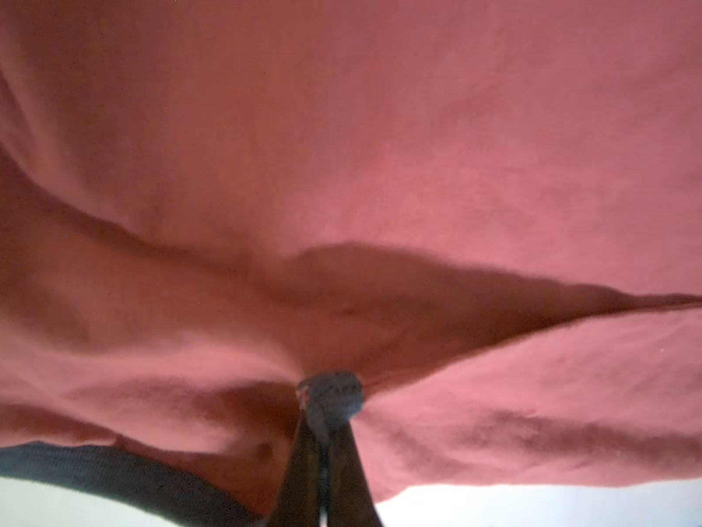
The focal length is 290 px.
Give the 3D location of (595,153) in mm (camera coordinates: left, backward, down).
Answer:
(-79, -104, -34)

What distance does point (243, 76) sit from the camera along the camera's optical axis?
79mm

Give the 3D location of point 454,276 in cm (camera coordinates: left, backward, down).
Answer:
(-3.8, -11.5, 0.5)

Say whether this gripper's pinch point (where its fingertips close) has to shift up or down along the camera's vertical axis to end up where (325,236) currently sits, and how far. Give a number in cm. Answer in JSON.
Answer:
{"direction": "up", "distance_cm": 5.9}

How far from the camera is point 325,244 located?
10.4 cm

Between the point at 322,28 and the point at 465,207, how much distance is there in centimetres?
6.7

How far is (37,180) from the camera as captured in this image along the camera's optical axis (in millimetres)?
78

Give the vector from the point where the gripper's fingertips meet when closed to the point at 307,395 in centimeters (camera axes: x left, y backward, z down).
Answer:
(0.3, 0.8, -1.4)

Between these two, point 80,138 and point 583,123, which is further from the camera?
point 583,123

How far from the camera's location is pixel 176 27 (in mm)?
71

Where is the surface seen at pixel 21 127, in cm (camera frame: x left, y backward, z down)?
(9.0, -7.2, -3.5)

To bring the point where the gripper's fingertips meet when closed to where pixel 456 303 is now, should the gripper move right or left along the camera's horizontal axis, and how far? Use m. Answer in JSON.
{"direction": "right", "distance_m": 0.051}

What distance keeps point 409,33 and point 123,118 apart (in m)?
0.08

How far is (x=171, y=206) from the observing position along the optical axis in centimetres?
9.0

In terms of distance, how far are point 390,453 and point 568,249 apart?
4.47 inches

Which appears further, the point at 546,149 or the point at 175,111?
the point at 546,149

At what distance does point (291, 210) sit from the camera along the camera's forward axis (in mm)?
97

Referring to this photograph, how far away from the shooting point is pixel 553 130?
0.10m

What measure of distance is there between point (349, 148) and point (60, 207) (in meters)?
0.09

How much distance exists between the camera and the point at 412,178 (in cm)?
9.8

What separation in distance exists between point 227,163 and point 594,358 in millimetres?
166

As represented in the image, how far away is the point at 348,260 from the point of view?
4.28 inches

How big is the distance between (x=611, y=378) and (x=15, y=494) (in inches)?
12.03

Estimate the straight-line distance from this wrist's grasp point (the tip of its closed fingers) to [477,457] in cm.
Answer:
11.0

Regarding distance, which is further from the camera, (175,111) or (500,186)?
(500,186)
